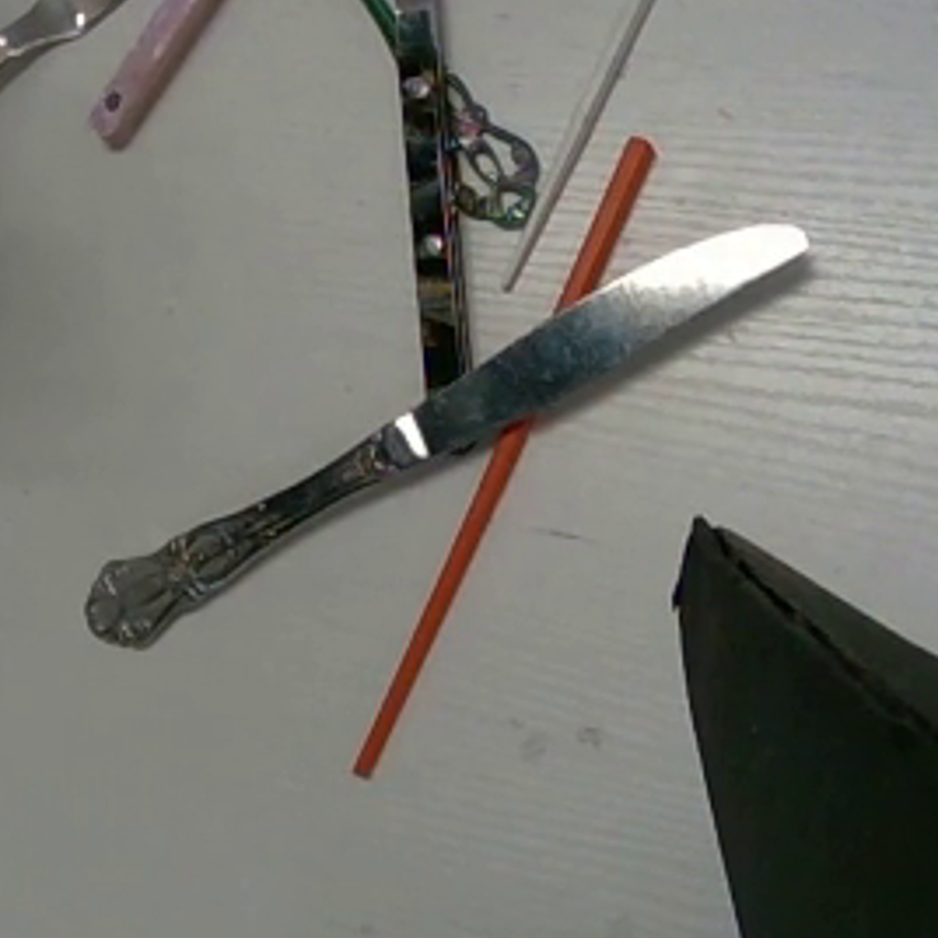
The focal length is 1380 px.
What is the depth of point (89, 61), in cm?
44.6
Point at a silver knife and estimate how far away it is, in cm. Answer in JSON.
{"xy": [628, 316], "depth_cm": 35.7}
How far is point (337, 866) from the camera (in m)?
0.38
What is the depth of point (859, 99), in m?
0.35
